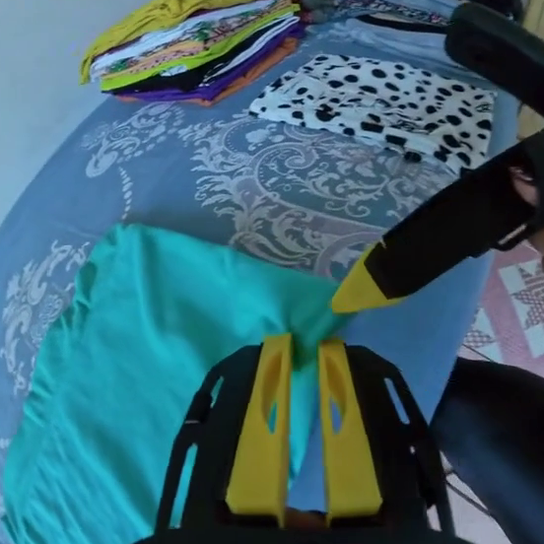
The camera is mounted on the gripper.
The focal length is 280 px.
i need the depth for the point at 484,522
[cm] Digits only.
61.5
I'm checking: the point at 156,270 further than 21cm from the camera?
Yes.
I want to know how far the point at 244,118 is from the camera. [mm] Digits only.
653
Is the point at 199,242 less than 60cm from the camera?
Yes.
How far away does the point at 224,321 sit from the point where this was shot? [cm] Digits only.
37.3
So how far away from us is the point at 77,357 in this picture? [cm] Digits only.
43.5
